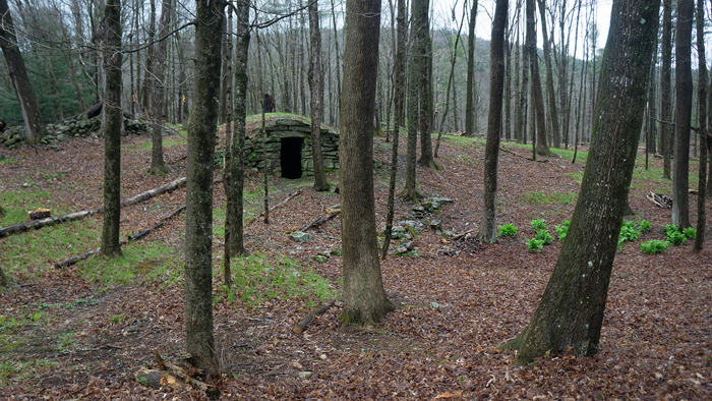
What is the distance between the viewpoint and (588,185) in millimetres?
3582

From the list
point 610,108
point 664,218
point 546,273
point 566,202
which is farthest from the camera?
point 566,202

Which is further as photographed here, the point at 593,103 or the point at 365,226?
the point at 593,103

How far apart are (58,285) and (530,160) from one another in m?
19.6

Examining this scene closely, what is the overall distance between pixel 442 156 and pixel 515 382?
1610cm

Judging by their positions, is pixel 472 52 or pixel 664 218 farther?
pixel 472 52

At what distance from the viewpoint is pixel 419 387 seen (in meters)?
3.82

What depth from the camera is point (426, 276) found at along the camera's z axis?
8.11 m

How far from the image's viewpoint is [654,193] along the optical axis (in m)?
14.6

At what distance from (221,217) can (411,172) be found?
6.12 meters

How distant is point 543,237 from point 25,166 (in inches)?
691

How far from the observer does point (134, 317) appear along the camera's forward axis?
5.46m

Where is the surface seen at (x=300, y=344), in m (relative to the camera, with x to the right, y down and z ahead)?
(-0.70, 1.83, 4.96)

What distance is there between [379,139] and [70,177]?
43.2 feet

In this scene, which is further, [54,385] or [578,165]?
[578,165]

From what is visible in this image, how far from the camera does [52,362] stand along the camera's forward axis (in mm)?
4035

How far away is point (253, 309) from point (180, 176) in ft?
34.1

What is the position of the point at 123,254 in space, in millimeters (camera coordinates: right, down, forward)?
(-4744, 1111, 7980)

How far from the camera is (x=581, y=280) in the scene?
360 cm

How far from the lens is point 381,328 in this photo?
5.39 metres

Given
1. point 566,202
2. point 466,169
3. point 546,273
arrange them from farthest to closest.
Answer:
point 466,169, point 566,202, point 546,273

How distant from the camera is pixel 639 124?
3.43 metres

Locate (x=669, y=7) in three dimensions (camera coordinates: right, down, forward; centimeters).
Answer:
(997, -613, 1243)
